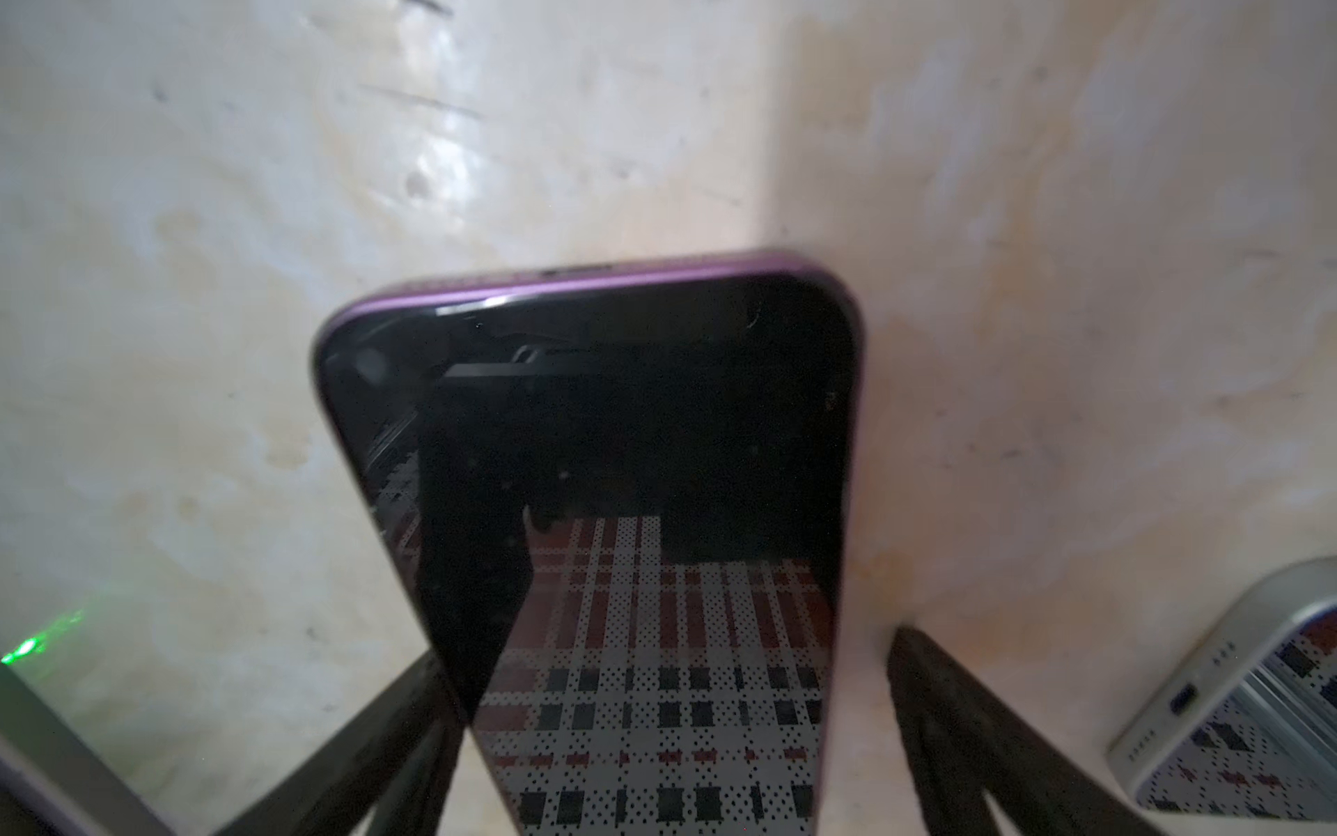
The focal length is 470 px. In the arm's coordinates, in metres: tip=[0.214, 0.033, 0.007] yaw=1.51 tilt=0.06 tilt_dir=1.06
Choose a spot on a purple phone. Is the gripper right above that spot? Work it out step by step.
Purple phone: pixel (615, 433)
Going straight down, the gripper lands at: (675, 647)
Gap right in the image: about -0.009 m
Gap up in the image: about 0.056 m
Image right, in the arm's axes = (cos(yaw), sin(yaw)) = (cos(1.51), sin(1.51)) = (0.061, 0.998)
Image up, in the arm's axes = (-sin(yaw), cos(yaw)) = (-0.998, 0.061)
Move = gap right * image right + gap up * image up = -0.009 * (0.061, 0.998) + 0.056 * (-0.998, 0.061) = (-0.056, -0.006) m
New position = tip + move = (0.214, 0.033) + (-0.056, -0.006) = (0.158, 0.027) m
Distance to move = sqrt((-0.056)^2 + (-0.006)^2) = 0.056 m
Lined up (within 0.02 m)? 0.056 >= 0.02, so no
